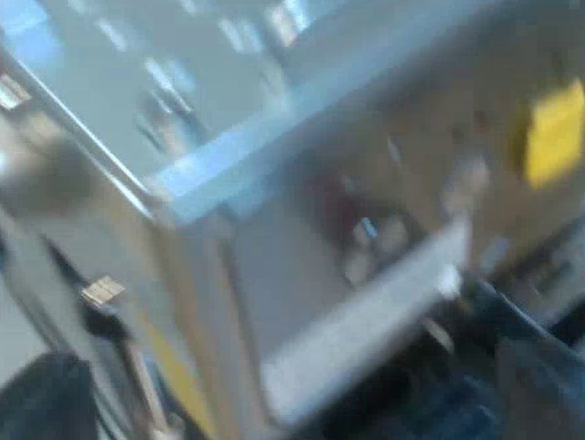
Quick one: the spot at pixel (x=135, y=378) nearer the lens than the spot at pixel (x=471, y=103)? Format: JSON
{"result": false}

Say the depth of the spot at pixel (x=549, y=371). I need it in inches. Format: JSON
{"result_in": 4.0}

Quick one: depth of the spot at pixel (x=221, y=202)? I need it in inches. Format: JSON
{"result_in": 5.8}

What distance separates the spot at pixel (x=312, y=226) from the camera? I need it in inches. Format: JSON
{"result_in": 6.6}

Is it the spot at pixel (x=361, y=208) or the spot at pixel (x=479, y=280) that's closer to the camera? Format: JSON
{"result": "spot at pixel (x=361, y=208)"}

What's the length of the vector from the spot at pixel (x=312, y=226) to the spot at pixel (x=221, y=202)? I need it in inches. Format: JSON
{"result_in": 1.1}

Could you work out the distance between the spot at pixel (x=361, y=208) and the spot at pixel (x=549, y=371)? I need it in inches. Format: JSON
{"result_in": 3.1}

